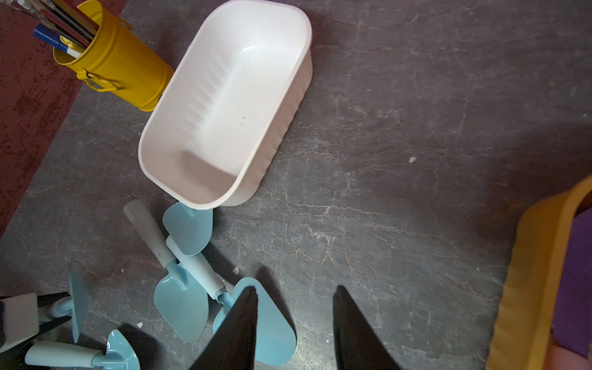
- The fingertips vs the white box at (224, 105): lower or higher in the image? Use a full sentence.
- The fingertips are lower in the image.
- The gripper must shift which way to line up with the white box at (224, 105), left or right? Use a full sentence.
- To center on the white box at (224, 105), the arm must translate left.
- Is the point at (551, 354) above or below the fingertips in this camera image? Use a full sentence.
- The point at (551, 354) appears below the fingertips in the camera image.
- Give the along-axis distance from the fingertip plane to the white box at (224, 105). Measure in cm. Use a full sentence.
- Ignoring sideways offset, the white box at (224, 105) is ahead of the fingertips along the tool axis by 27.7 centimeters.
